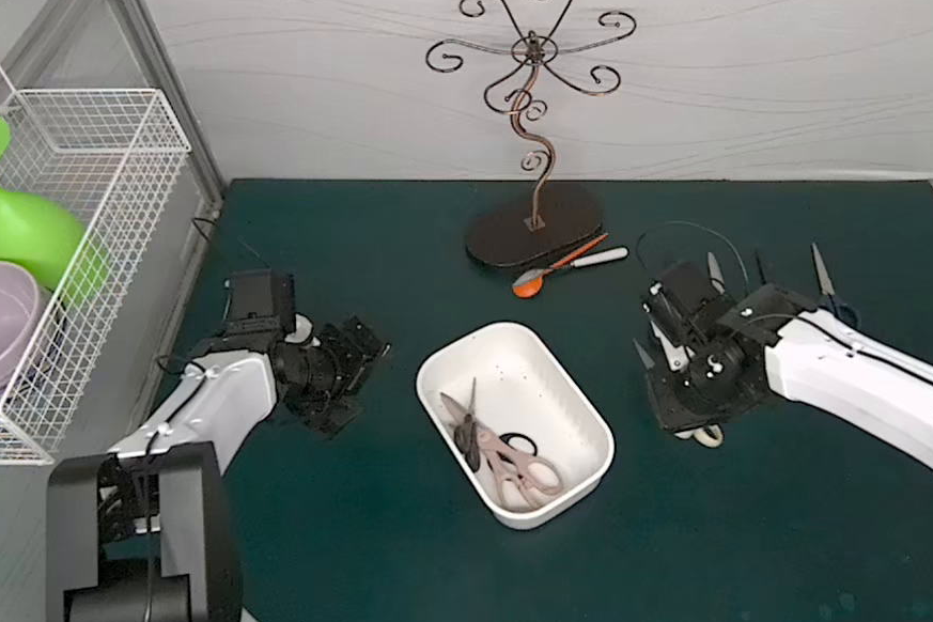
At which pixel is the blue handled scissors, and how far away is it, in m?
(826, 284), 1.115 m
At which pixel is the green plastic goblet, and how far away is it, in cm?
(44, 236), 64.2 cm
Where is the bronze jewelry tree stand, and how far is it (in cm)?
(545, 227), 116.5 cm
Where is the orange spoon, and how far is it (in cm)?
(527, 284), 110.8 cm
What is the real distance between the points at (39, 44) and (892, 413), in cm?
89.0
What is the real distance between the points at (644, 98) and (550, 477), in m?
0.58
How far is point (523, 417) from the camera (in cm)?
98.3
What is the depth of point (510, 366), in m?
1.02
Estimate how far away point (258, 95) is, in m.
1.13
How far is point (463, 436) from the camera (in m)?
0.92
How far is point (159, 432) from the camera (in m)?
0.52
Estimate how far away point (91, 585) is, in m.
0.45
